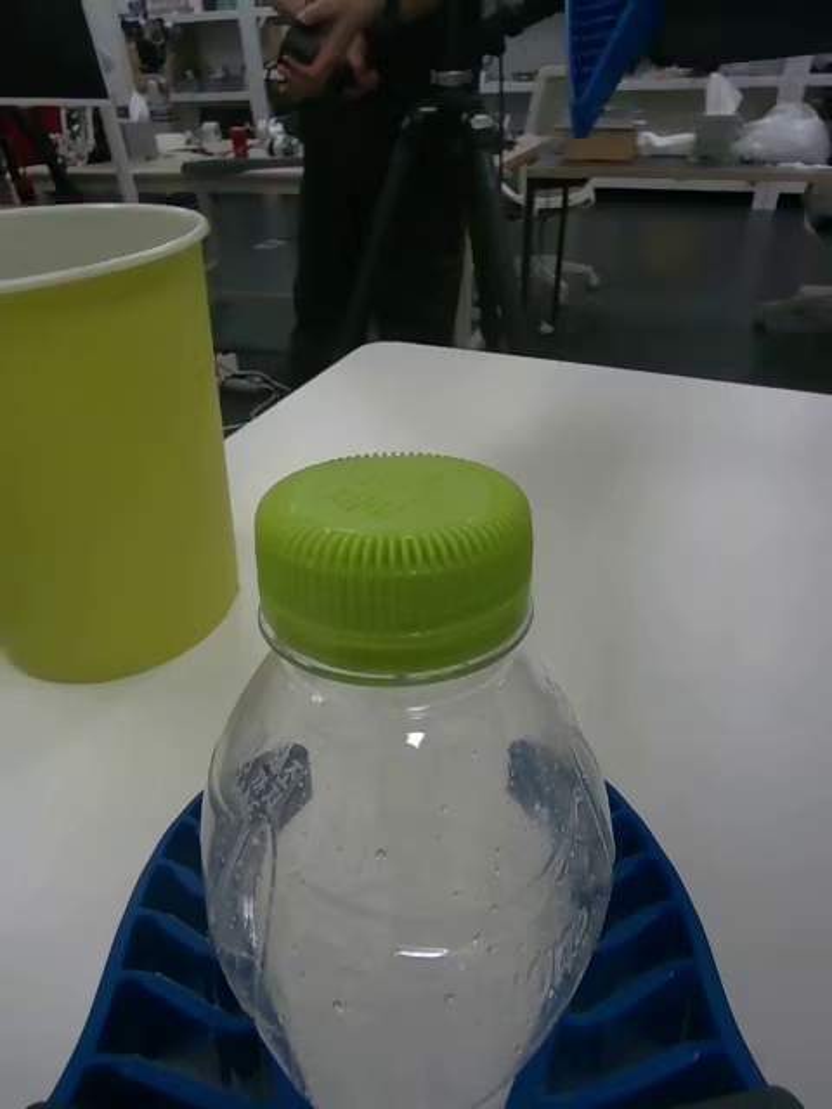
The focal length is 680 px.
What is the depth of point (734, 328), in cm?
318.8
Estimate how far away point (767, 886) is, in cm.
29.3
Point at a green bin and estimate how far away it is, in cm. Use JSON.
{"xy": [104, 470], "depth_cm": 33.0}
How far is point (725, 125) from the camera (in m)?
2.256
